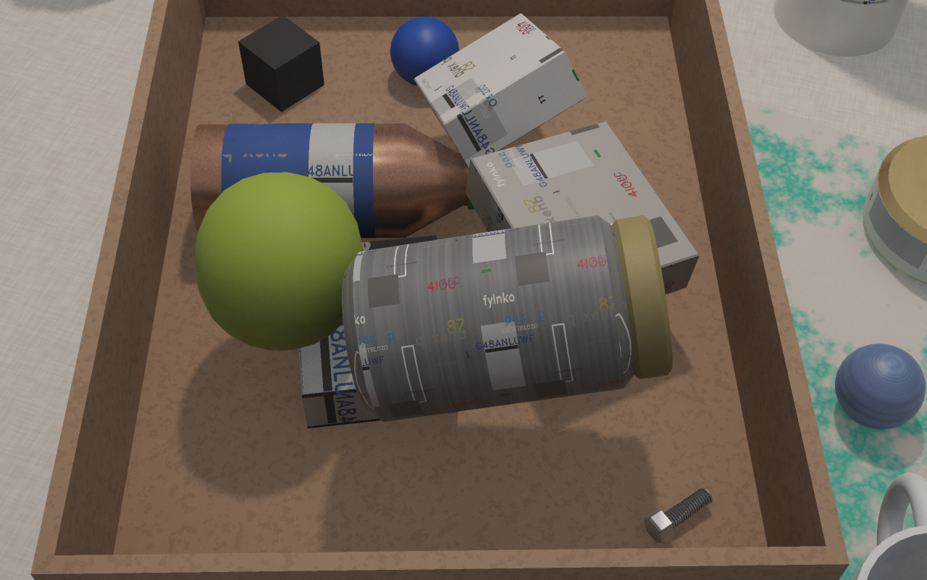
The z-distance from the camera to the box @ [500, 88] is 56.0 cm.
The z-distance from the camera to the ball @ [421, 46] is 64.9 cm.
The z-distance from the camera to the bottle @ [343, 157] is 56.7 cm.
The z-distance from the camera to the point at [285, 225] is 47.9 cm.
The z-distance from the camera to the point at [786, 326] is 49.2 cm.
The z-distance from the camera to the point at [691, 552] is 43.0 cm.
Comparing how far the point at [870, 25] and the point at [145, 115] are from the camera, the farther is the point at [870, 25].
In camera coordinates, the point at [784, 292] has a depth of 50.3 cm.
